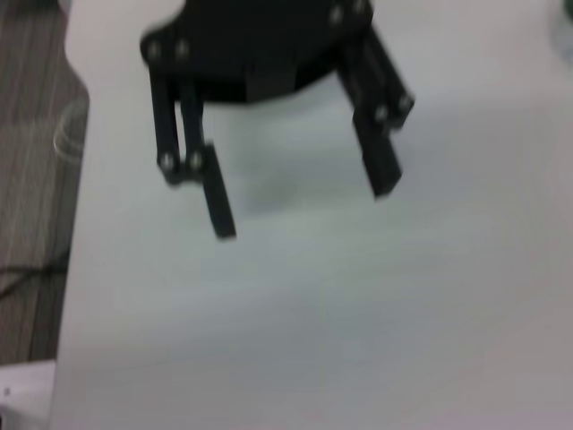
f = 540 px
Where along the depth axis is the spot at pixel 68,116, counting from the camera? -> From the lens, the spot at pixel 68,116 is about 139.1 centimeters away.
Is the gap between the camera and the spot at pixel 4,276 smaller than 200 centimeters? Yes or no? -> yes
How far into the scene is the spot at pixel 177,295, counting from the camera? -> The spot at pixel 177,295 is at a depth of 28.0 centimeters.
